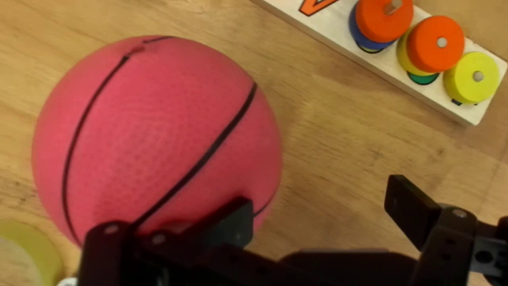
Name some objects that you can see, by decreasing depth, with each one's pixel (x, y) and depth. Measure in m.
1. yellow round object: [403, 59]; 0.206 m
2. yellow round object: [475, 78]; 0.205 m
3. blue wooden disc: [362, 40]; 0.201 m
4. yellow wooden disc: [45, 256]; 0.194 m
5. wooden stacking toy board: [429, 58]; 0.193 m
6. orange wooden disc: [436, 44]; 0.192 m
7. orange wooden disc: [372, 21]; 0.187 m
8. pink basketball: [151, 132]; 0.105 m

